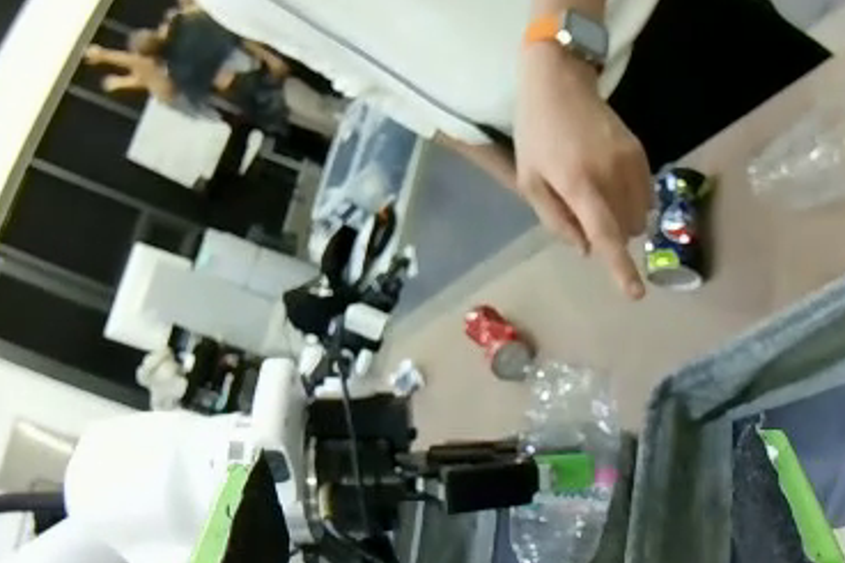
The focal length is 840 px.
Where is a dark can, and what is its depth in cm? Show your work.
Pixel: (673, 233)
Edges: (676, 288), (680, 166)
Apparent size = √((680 − 676)² + (288 − 166)²) = 122 px
Real size ≈ 11.4 cm
Depth = focal length × real size ÷ apparent size = 840 × 11.4 ÷ 122 = 78.5 cm
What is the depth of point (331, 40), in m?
0.884
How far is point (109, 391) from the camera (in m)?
5.468
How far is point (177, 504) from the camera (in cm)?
49.4
